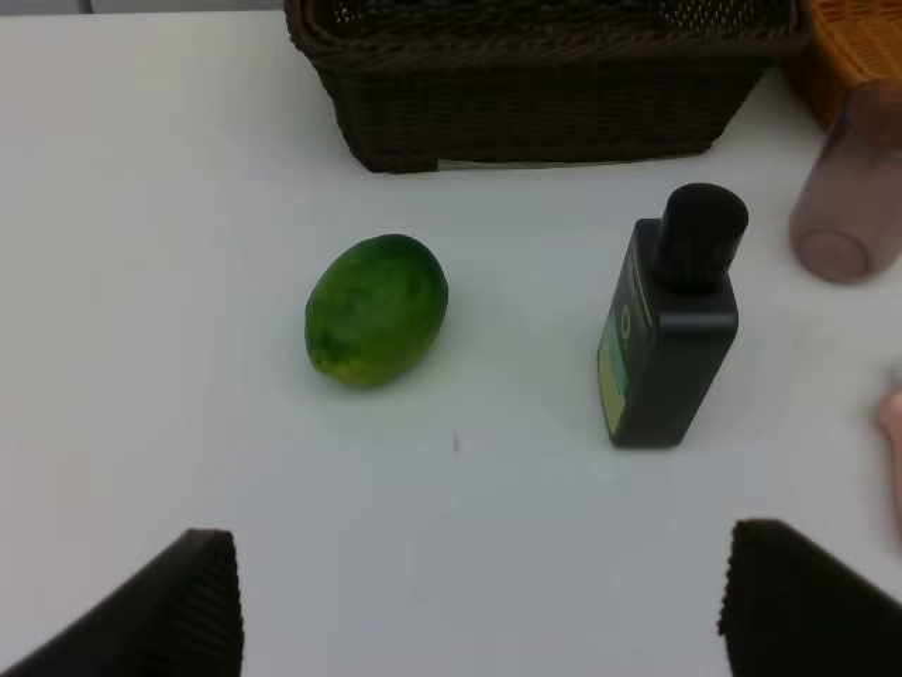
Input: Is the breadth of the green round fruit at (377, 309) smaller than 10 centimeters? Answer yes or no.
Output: Yes
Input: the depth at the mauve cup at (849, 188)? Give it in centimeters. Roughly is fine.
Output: 45 centimeters
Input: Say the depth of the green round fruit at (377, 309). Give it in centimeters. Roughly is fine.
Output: 39 centimeters
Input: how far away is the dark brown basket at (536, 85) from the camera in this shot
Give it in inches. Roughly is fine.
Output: 19 inches
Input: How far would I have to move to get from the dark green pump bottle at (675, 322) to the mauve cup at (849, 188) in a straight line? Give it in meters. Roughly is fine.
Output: 0.18 meters
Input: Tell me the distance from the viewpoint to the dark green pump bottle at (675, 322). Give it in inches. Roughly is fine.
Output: 14 inches
